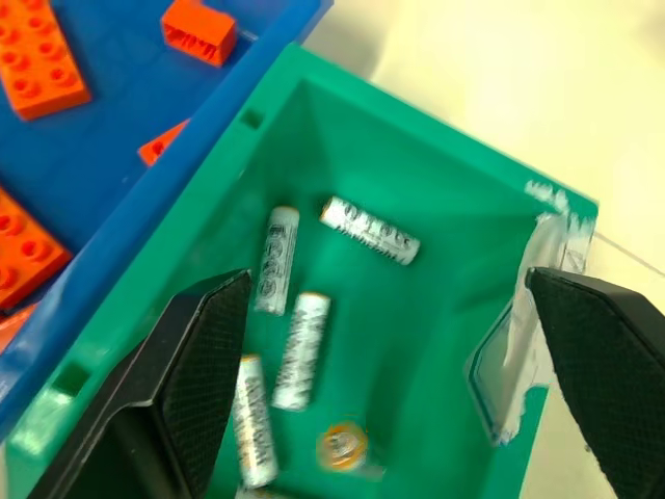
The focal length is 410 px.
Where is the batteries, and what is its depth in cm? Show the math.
Location: (301, 347)
Edges: (288, 410), (314, 292)
Span in pixels = sqrt((314 - 288)^2 + (410 - 292)^2) = 121 px
Physical span ≈ 5.2 cm
Distance from the camera = focal length * physical span / span in pixels = 410 * 5.2 / 121 = 17.6 cm
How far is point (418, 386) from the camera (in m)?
0.19
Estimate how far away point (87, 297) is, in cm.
11.4
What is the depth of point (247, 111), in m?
0.13
